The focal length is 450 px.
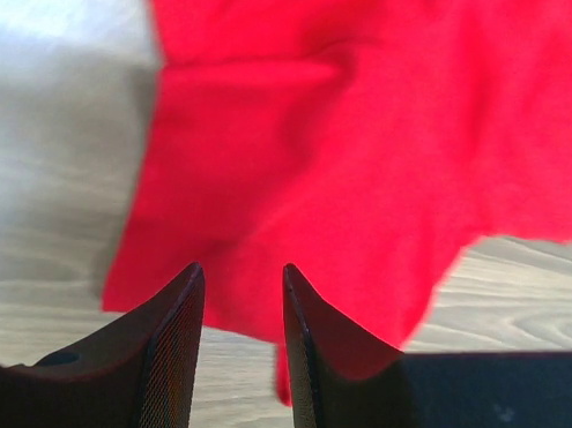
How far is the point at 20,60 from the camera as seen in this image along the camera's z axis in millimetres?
140

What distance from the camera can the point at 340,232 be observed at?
20.6cm

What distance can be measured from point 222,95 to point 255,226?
5.3 centimetres

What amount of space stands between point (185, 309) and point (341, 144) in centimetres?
10.9

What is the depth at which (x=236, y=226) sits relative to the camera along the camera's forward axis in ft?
0.60

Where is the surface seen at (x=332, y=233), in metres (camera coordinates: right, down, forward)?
(0.020, 0.009, 0.204)

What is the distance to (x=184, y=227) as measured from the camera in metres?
0.17

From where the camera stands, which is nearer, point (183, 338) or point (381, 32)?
point (183, 338)

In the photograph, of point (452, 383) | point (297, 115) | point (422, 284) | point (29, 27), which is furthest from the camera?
point (422, 284)

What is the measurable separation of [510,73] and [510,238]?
90mm

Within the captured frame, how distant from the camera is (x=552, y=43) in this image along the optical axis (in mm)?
227

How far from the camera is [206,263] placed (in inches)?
7.23

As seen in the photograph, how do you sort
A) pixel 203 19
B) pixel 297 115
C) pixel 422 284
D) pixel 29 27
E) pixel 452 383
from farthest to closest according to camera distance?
pixel 422 284
pixel 297 115
pixel 203 19
pixel 29 27
pixel 452 383

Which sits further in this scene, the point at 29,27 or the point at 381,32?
the point at 381,32

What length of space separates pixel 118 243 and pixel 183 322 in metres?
0.07

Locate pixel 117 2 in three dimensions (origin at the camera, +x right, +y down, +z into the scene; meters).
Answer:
(-0.056, -0.070, 0.146)

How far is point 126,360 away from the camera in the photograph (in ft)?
0.23

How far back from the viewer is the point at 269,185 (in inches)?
7.16

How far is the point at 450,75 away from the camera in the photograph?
208mm

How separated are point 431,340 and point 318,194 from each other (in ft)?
0.39

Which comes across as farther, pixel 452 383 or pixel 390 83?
pixel 390 83

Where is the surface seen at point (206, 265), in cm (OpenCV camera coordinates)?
(-3.3, 2.1, 18.4)

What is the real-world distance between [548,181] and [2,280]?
0.870 ft
